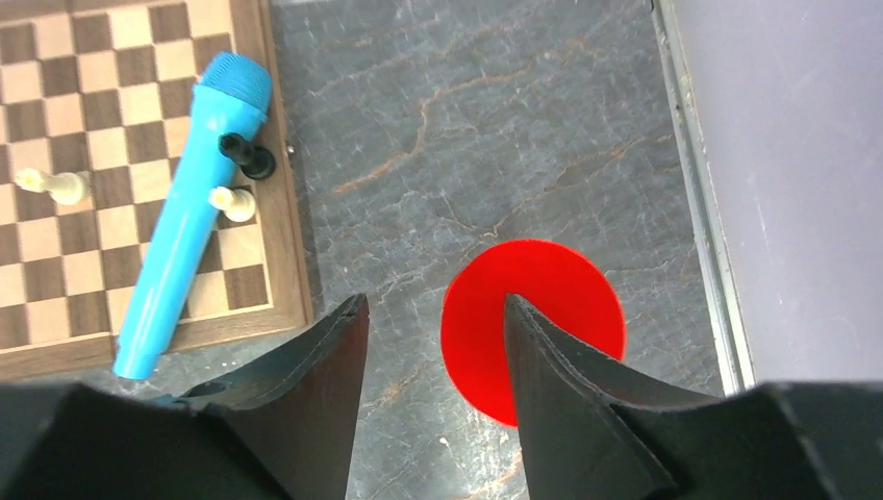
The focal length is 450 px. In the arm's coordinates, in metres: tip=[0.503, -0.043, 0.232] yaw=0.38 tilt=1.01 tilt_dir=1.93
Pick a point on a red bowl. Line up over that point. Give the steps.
Red bowl: at (531, 268)
Going straight down, the gripper lands at: (430, 304)
Gap right in the picture ≈ 0.044 m
Gap up in the picture ≈ 0.016 m
Picture right, in the arm's axes = (cos(yaw), sin(yaw)) = (cos(0.38), sin(0.38)) = (0.929, 0.371)
Picture up, in the arm's axes = (-sin(yaw), cos(yaw)) = (-0.371, 0.929)
Move = gap right × picture right + gap up × picture up = 0.044 × (0.929, 0.371) + 0.016 × (-0.371, 0.929) = (0.035, 0.031) m
Goal = tip + move = (0.503, -0.043) + (0.035, 0.031) = (0.538, -0.012) m
Distance to move = √(0.035² + 0.031²) = 0.047 m
Lined up already (within 0.02 m)? 0.047 ≥ 0.02, so no
